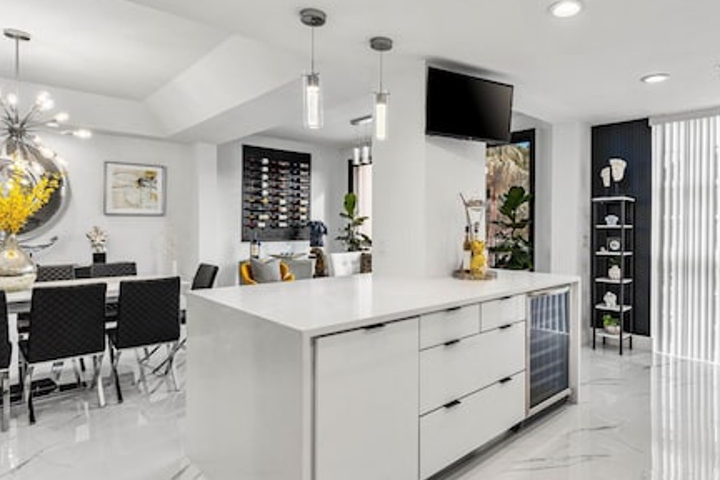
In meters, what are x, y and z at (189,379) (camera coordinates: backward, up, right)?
(-2.58, -0.71, -0.86)

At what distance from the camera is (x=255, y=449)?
6.63ft

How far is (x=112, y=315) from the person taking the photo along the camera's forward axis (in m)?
4.18

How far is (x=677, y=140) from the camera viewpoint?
4.21m

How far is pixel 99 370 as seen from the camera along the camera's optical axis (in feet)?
11.8

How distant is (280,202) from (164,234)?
186 centimetres

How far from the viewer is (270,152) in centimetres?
775

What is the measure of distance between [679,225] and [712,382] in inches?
58.4

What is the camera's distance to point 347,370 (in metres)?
1.85

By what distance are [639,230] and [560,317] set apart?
2.11 m

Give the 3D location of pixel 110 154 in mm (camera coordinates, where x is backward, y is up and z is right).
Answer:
(-6274, 1080, -3045)

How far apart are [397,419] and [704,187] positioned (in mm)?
3825

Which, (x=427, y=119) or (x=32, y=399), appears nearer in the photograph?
(x=427, y=119)

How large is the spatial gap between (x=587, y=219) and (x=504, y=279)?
2282 mm

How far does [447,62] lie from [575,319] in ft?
6.57

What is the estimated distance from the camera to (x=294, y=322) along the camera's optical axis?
5.97 feet

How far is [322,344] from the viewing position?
1.76 meters

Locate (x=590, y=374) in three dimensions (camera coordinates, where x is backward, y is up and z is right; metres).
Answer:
(-3.89, -1.15, 1.99)

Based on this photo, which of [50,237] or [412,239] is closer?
[412,239]

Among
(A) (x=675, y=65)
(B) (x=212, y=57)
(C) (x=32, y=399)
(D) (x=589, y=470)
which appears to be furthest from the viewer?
(B) (x=212, y=57)

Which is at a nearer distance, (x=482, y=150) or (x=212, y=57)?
(x=482, y=150)

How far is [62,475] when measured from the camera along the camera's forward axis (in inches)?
103

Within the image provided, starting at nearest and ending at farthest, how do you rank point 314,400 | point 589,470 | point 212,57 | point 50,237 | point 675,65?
point 314,400
point 589,470
point 675,65
point 212,57
point 50,237
